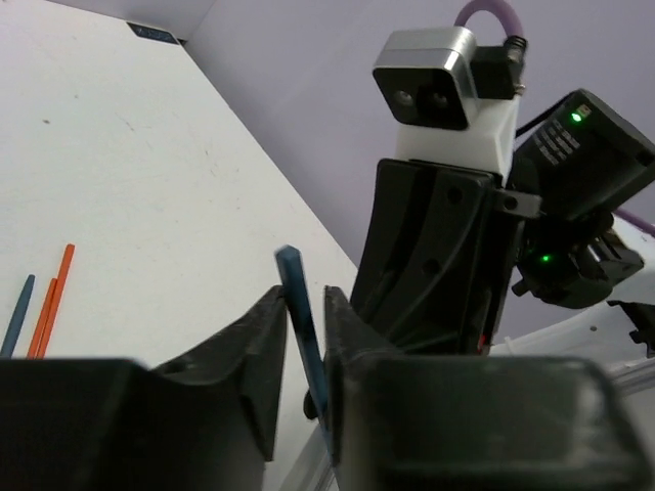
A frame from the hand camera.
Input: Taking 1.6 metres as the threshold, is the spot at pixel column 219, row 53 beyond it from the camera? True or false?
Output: false
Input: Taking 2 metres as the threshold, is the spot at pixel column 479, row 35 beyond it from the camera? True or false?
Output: false
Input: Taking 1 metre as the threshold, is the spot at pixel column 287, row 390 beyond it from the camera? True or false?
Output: false
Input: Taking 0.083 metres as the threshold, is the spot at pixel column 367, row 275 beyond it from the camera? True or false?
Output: true
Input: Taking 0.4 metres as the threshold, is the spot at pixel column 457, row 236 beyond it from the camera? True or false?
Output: false
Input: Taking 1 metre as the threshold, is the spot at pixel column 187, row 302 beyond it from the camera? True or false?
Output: false
